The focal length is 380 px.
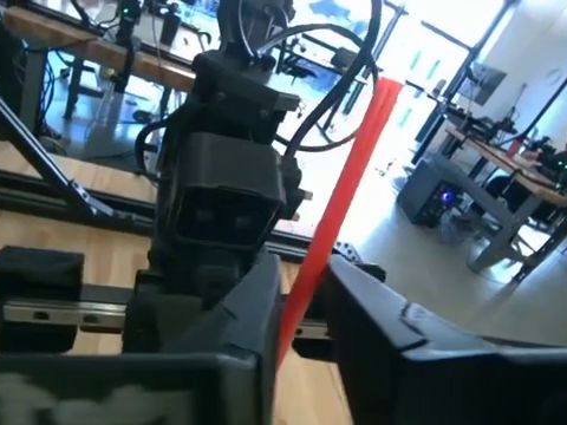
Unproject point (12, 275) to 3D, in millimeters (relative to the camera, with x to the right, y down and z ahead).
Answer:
(-108, 25, 150)

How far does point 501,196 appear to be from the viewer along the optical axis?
3.294 meters

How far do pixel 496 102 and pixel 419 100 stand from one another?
0.920 meters

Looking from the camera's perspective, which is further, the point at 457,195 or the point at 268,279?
the point at 457,195

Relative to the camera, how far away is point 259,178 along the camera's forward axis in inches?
6.82

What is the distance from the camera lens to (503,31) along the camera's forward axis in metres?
4.034

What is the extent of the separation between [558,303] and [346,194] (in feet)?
13.515

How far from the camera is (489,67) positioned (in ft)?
12.701

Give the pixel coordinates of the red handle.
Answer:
[352, 165]

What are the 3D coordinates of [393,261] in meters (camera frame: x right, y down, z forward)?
(0.799, 0.354, 2.806)

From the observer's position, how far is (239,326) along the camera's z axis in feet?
0.217

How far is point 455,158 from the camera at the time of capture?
3.985 metres

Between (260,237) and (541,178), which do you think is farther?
(541,178)

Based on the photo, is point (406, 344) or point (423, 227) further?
point (423, 227)

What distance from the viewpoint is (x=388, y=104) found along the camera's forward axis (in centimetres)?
9.4

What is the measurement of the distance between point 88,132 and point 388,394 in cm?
258.7

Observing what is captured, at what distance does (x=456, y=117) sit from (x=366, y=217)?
1658mm

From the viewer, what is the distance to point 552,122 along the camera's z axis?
3.789m
